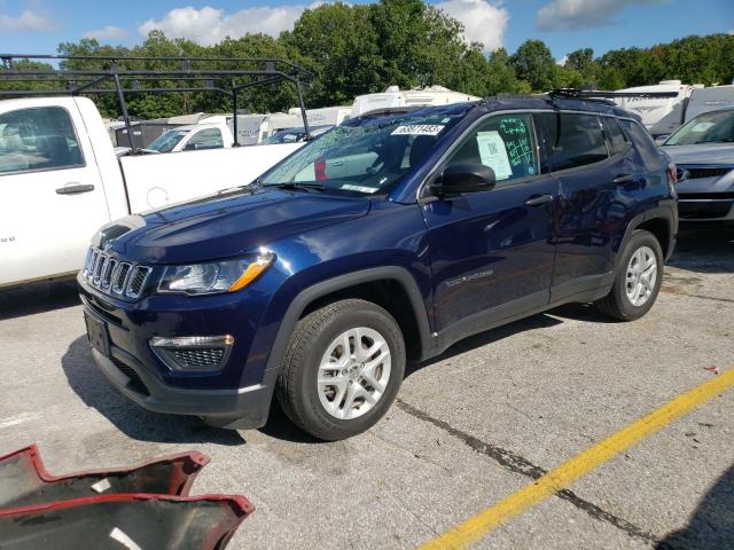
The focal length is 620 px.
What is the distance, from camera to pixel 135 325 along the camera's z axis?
298cm

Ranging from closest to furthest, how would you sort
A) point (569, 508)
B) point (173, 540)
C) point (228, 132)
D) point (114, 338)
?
point (173, 540) → point (569, 508) → point (114, 338) → point (228, 132)

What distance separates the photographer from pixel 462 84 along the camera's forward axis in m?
53.2

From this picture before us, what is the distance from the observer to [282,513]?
274 cm

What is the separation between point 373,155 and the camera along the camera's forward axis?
3.99m

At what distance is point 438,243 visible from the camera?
3.50 metres

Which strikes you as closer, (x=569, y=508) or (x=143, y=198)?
(x=569, y=508)

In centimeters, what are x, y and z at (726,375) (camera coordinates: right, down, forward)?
(233, 65, 404)

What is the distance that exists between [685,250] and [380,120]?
5335 mm

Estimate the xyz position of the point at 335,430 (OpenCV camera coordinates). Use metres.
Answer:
(-0.16, 0.81, 3.24)

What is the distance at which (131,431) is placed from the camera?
11.5 ft

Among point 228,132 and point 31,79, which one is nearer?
point 31,79

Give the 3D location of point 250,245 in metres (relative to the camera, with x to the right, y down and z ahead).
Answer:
(-0.55, -0.14, 2.93)

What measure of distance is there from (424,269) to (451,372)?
1067 millimetres

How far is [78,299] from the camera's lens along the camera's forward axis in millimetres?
6391

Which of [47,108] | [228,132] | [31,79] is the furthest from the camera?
[228,132]

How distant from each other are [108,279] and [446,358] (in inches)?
92.1

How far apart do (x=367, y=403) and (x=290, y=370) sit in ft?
1.81

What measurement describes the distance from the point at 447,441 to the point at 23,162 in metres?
4.41

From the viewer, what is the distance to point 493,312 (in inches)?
154

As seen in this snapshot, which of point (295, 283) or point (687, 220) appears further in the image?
point (687, 220)

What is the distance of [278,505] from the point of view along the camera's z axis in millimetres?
2801

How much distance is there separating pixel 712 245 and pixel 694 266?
1362 millimetres
